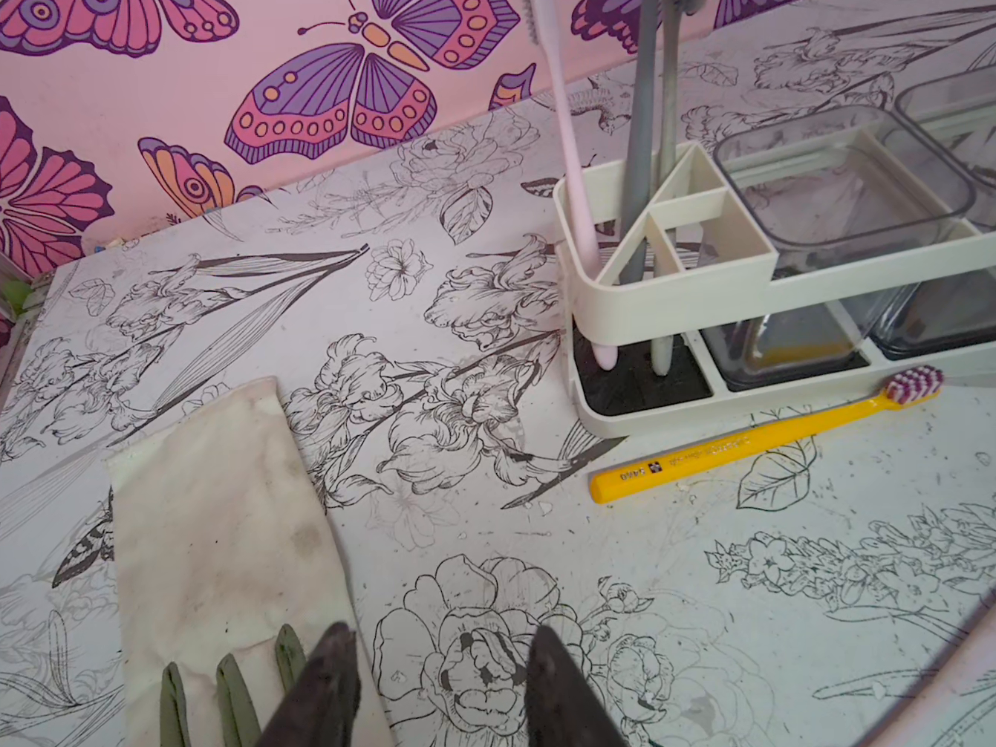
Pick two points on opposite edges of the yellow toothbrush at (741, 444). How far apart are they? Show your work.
Real span ≈ 18.0 cm
Edges: (591, 494), (943, 377)
Span in the image = √((943 − 591)² + (494 − 377)²) = 371 px
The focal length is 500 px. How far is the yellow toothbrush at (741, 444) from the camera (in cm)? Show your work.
Distance from the camera = focal length × real span ÷ span in the image = 500 × 18.0 ÷ 371 = 24.3 cm
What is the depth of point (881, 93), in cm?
39.2
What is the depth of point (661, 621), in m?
0.232
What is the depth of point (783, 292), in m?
0.202
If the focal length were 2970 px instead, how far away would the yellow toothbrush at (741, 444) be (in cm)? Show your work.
Distance from the camera = focal length × real span ÷ span in the image = 2970 × 18.0 ÷ 371 = 144.1 cm
